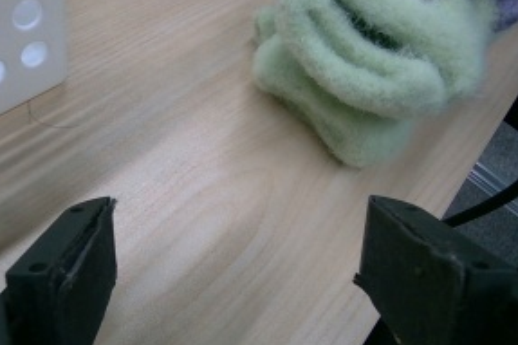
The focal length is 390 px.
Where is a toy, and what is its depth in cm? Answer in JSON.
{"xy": [370, 55], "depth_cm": 12.7}
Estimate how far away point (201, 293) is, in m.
0.123
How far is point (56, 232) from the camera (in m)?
0.077
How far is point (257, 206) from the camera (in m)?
0.143
